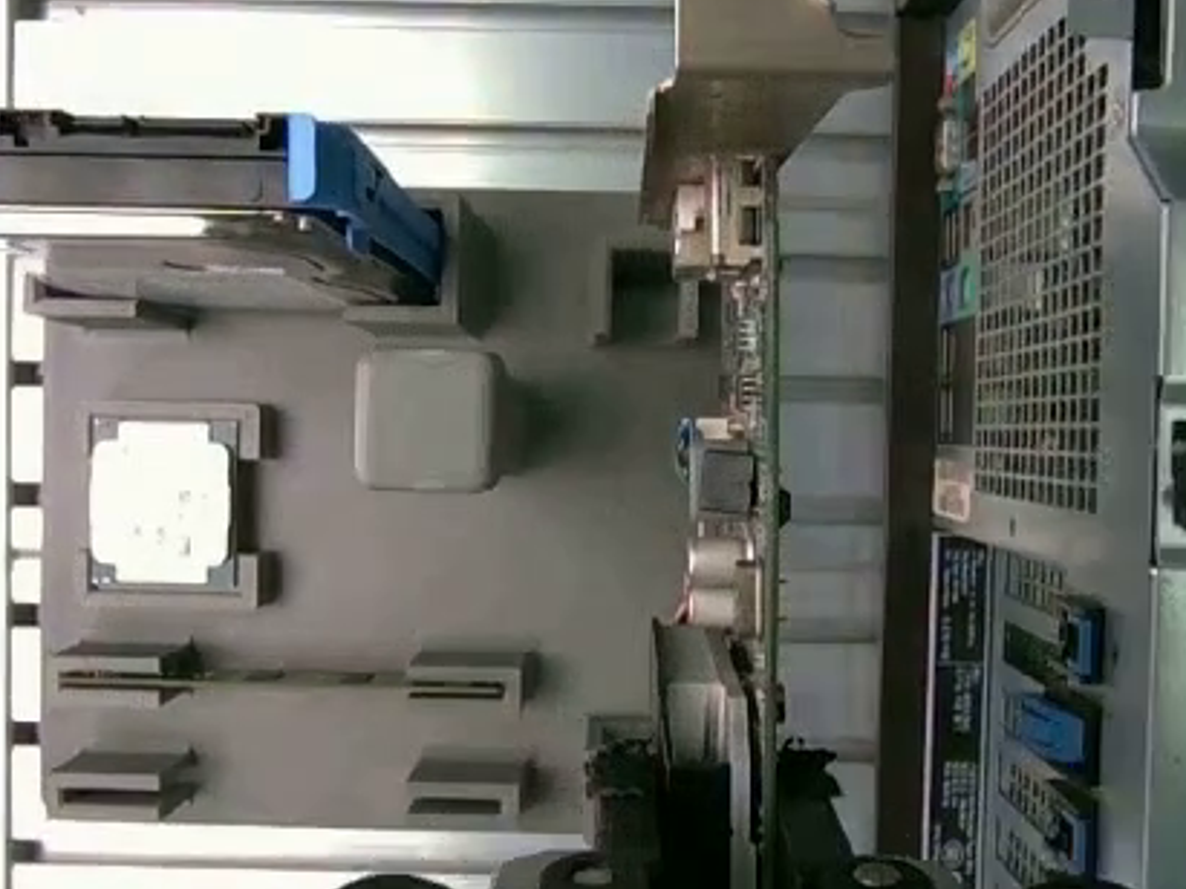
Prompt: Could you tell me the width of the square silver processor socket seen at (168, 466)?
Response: around 1.9 inches

